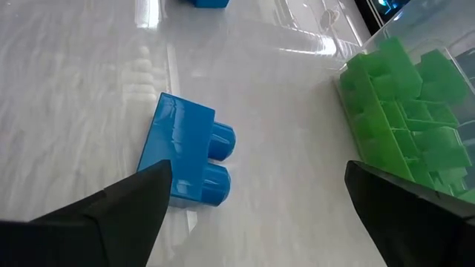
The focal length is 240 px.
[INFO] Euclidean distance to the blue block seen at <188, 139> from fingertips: 59 millimeters
